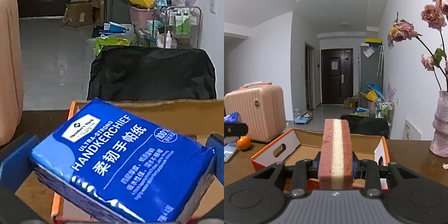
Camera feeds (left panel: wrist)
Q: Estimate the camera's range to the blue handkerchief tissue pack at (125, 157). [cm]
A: approx. 13.2 cm
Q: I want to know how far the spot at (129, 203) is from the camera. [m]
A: approx. 0.116 m
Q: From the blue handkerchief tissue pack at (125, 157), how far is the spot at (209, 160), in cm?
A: approx. 3.7 cm
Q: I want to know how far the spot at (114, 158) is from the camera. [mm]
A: approx. 131 mm
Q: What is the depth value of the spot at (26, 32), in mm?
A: approx. 3897 mm
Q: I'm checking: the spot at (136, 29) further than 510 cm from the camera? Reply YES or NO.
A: NO
